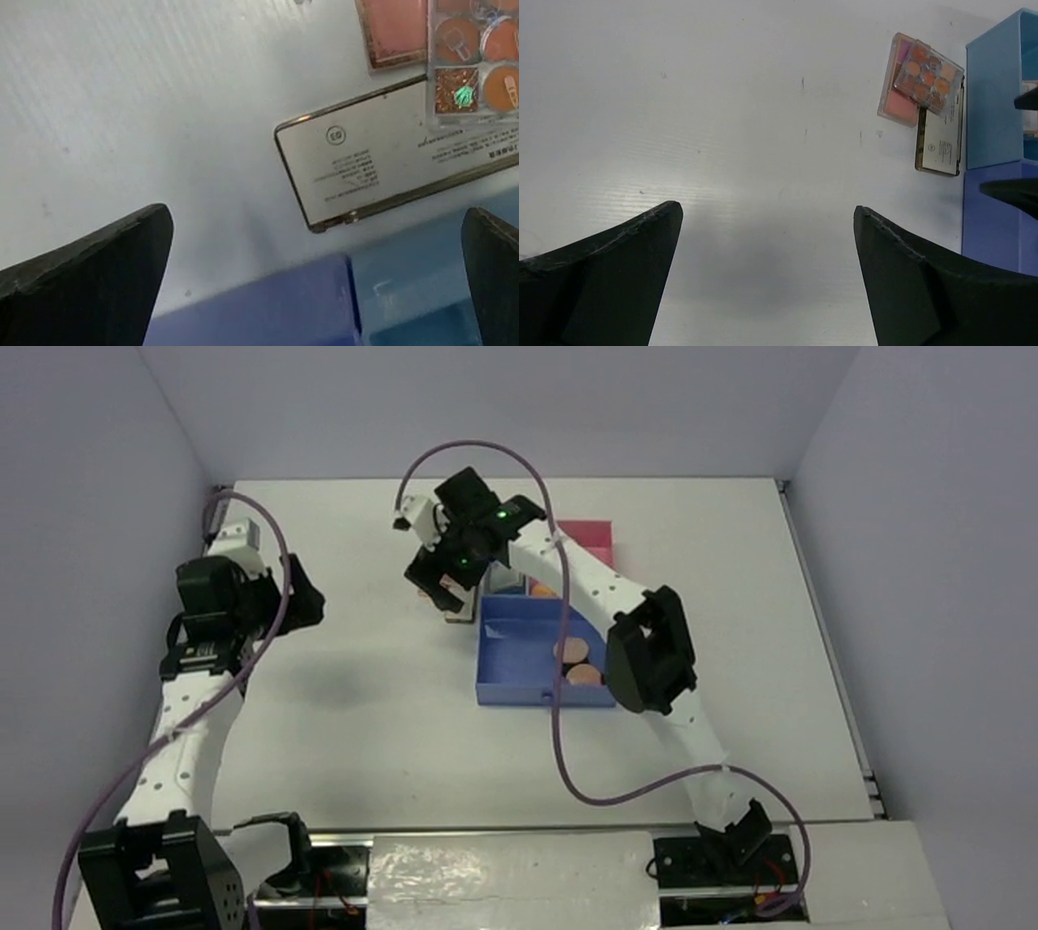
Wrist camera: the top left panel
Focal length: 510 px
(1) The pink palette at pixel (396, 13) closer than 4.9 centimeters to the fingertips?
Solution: no
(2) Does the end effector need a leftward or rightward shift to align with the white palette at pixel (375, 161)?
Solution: Right!
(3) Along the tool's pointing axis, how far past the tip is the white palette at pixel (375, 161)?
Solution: 6 centimeters forward.
